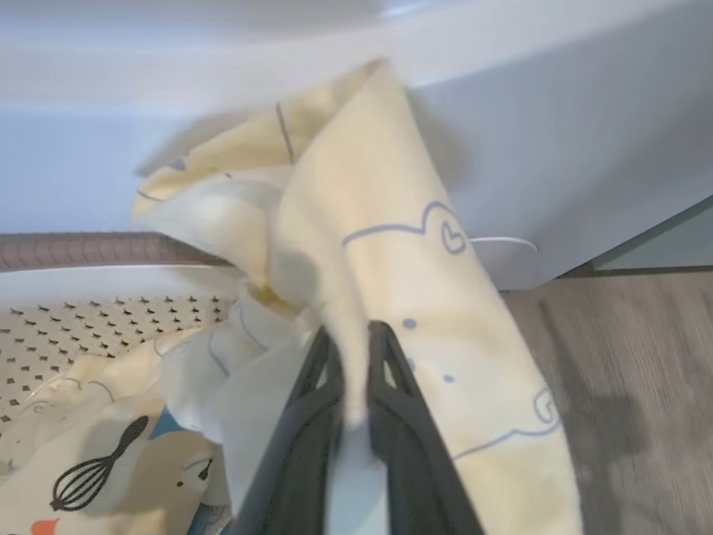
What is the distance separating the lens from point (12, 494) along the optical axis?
8.31 inches

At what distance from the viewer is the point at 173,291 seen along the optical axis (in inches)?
9.55

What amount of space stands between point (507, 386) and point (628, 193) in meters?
0.17

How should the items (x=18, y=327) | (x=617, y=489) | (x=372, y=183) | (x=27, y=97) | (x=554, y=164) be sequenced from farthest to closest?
1. (x=617, y=489)
2. (x=18, y=327)
3. (x=554, y=164)
4. (x=27, y=97)
5. (x=372, y=183)

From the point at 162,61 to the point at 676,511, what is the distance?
517 millimetres

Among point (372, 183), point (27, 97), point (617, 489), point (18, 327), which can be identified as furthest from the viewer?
point (617, 489)

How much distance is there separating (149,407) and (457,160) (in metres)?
0.21

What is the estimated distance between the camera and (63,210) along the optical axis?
0.19m

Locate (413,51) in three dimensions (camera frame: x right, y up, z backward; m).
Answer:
(0.017, 0.064, -0.129)

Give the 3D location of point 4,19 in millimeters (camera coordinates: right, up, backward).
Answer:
(-95, 67, -114)

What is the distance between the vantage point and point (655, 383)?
0.43 m

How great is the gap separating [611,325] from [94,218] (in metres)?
0.46

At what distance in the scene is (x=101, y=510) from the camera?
0.737 feet

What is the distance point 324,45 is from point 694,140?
0.16 metres

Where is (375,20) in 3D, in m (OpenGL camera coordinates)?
(0.005, 0.071, -0.125)

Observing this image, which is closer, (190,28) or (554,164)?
(190,28)

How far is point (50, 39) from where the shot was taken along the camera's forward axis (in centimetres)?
12.1

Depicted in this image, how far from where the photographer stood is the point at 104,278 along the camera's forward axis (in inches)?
8.72

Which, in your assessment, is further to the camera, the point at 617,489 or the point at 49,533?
the point at 617,489

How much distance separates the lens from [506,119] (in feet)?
0.51

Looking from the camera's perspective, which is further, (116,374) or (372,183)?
(116,374)

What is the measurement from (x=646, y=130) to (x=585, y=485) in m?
0.33

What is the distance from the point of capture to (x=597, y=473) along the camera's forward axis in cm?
37.7
